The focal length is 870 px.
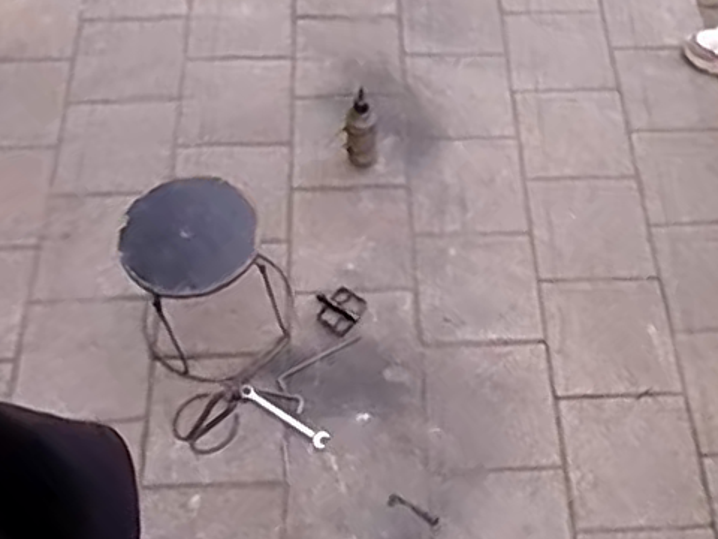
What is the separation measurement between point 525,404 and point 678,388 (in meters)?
0.295

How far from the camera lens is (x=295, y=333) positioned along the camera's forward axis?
65.46 inches

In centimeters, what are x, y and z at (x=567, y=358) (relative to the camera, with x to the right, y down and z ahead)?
(39.8, 17.0, 163.4)

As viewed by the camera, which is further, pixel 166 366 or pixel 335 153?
pixel 335 153

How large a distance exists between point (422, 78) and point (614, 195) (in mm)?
507

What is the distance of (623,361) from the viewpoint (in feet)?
5.329

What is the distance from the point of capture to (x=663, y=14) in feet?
6.697

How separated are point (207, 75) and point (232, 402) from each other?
77.8cm

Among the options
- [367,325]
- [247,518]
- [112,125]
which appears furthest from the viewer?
[112,125]

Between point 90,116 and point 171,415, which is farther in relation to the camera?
point 90,116

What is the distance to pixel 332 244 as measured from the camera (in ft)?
5.827

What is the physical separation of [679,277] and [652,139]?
13.45 inches

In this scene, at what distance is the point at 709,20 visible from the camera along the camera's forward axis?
2.031 m

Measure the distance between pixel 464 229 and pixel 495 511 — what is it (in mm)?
578

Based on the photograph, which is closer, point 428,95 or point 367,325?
point 367,325

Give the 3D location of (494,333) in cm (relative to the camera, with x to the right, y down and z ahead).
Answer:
(26.1, 12.3, 166.2)

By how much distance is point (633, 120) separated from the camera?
1.894m

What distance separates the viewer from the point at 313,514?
4.945 feet

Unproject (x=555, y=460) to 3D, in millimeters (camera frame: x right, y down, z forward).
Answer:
(351, 340, 1529)

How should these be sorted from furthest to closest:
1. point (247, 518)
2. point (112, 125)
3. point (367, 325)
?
point (112, 125), point (367, 325), point (247, 518)

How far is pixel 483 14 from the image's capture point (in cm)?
208.3

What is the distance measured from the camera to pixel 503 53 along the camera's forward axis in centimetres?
201.3

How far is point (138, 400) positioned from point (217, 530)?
0.284 meters
